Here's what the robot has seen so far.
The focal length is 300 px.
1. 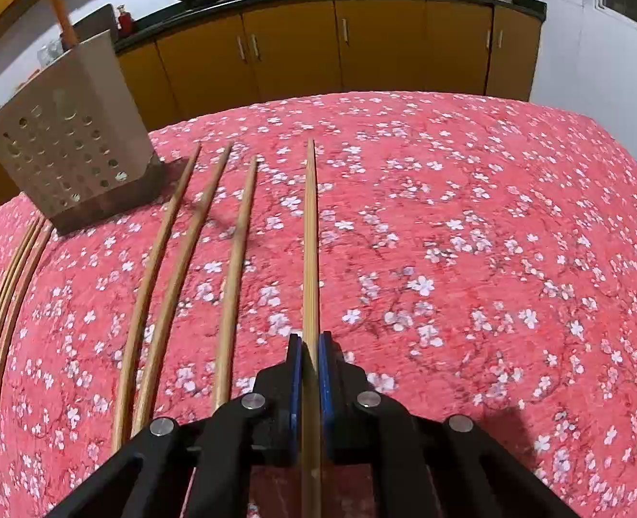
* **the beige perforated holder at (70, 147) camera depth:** 15.0 cm
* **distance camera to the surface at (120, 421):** 10.4 cm
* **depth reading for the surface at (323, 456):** 9.8 cm
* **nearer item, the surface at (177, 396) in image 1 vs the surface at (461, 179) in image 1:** The surface at (177, 396) in image 1
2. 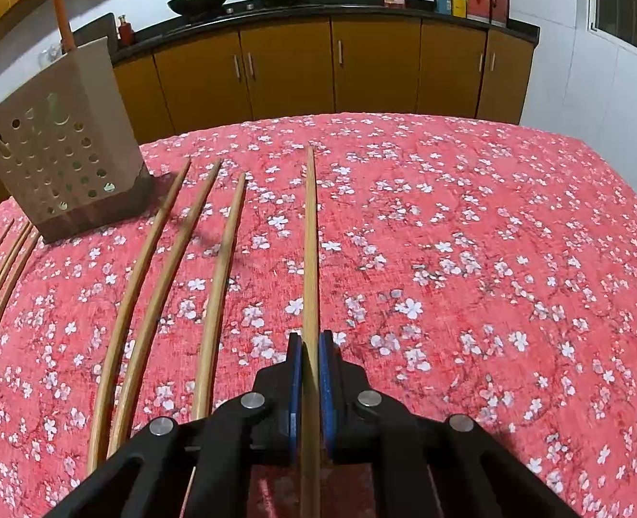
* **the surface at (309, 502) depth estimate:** 8.2 cm
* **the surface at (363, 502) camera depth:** 8.2 cm
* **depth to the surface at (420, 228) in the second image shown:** 17.9 cm
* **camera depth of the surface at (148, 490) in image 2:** 4.1 cm
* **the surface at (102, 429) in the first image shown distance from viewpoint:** 10.4 cm
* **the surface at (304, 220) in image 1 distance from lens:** 17.8 cm
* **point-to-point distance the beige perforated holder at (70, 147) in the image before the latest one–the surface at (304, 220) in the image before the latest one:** 18.6 cm
